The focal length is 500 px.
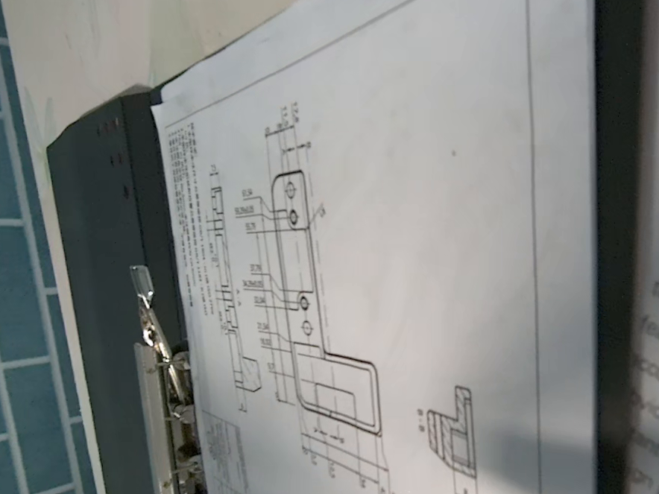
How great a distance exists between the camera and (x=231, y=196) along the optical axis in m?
0.20

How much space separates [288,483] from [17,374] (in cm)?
48.8

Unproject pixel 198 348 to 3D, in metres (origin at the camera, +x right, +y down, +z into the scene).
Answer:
(-0.055, 0.044, 0.248)

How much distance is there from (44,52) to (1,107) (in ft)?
0.63

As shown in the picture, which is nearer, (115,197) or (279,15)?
(279,15)

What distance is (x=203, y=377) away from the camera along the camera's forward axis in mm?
245

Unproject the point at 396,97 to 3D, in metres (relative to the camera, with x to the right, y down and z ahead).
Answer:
(0.017, -0.032, 0.124)

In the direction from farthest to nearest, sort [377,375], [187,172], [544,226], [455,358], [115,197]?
[115,197] > [187,172] > [377,375] > [455,358] > [544,226]

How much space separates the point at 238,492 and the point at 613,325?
19.5cm

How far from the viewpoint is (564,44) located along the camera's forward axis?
85mm

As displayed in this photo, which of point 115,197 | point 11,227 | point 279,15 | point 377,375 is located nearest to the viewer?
point 377,375

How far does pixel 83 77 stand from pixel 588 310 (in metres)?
0.35

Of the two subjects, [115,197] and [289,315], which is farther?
[115,197]

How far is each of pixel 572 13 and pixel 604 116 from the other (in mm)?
18

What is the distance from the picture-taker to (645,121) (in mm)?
73

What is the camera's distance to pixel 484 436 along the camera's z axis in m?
0.10

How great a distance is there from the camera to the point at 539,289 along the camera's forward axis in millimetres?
91

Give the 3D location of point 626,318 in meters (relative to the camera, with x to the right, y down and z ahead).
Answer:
(0.050, 0.011, 0.076)

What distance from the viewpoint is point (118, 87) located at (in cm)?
31.5

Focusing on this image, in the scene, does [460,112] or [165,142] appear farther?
[165,142]

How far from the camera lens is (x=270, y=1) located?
0.18 m

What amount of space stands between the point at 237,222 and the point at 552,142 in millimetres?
133

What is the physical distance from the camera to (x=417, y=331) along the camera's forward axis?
0.12 metres
